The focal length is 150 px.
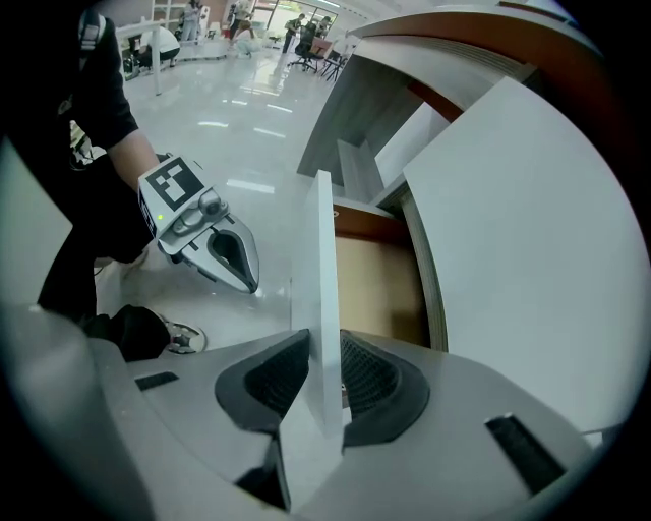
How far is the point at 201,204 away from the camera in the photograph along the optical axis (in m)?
0.145

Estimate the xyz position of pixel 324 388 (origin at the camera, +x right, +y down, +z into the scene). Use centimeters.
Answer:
(-0.1, 9.0, 8.6)

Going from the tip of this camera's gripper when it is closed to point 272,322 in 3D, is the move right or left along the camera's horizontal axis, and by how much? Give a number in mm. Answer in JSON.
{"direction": "left", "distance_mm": 185}

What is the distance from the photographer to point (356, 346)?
0.084m

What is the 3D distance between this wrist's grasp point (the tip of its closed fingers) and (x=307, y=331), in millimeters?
7

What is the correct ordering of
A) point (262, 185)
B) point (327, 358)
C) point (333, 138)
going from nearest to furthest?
point (327, 358) → point (333, 138) → point (262, 185)

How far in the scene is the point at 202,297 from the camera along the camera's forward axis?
0.426m

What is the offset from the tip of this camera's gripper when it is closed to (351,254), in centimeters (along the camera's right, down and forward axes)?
(3.8, -5.6, 8.1)

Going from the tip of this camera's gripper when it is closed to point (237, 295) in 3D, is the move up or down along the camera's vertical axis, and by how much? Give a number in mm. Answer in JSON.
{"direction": "down", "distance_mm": 81}

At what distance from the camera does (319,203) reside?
4.93 inches

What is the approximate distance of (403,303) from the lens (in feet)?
0.613

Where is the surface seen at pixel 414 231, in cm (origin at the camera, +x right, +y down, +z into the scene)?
(8.7, -2.5, 13.8)

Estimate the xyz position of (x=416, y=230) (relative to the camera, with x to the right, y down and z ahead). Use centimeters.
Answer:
(8.7, -2.6, 13.5)

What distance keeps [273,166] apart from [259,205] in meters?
0.282

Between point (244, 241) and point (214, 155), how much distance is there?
84.1cm

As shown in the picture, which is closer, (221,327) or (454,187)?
(454,187)

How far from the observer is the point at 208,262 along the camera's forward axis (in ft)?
0.521

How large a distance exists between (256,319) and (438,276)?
0.544 metres

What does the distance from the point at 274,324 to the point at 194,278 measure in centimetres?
32.4

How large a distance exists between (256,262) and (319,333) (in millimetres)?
147

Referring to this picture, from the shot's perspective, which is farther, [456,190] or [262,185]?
[262,185]

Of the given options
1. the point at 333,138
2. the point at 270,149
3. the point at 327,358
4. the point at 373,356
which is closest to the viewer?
the point at 373,356

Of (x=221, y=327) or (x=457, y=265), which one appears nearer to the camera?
(x=457, y=265)

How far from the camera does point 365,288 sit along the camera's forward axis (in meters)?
0.179

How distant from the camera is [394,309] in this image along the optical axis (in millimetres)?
181

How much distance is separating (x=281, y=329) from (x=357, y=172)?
668 millimetres

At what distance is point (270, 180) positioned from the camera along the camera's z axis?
2.318 ft
